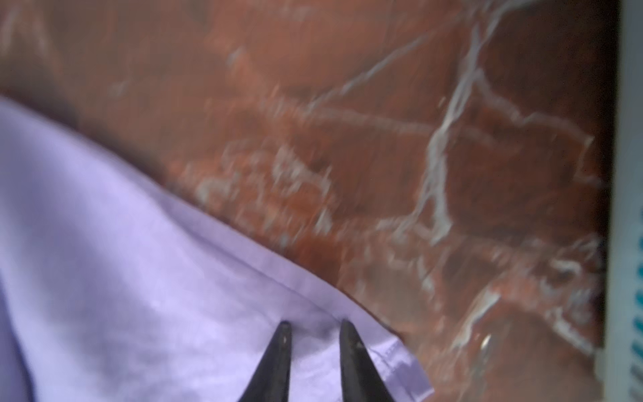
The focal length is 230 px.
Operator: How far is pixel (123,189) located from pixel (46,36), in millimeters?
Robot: Straight line: 50 mm.
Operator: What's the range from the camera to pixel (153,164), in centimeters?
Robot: It's roughly 8.2 cm from the lens.
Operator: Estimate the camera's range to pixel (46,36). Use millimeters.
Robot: The camera is 73 mm from pixel (46,36).
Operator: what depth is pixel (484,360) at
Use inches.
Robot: Somewhere near 4.2 in.
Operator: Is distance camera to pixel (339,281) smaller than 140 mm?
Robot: yes
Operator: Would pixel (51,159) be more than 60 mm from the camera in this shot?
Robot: yes
